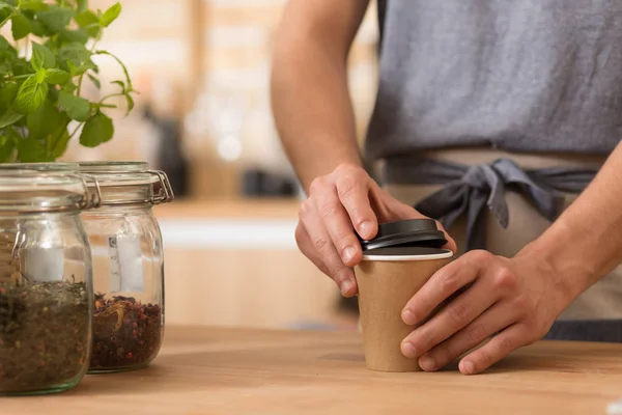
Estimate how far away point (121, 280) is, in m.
1.445
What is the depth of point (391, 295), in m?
1.386
